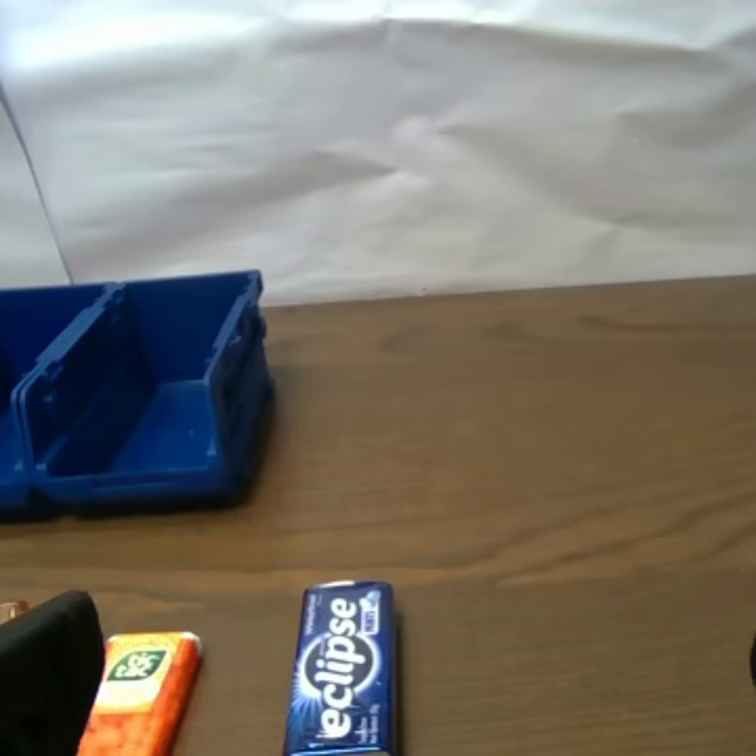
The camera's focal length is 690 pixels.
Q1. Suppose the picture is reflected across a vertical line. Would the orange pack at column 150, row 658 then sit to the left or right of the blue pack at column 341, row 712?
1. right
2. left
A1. 1.

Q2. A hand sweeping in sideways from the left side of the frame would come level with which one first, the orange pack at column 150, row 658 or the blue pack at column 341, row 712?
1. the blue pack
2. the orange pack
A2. 2.

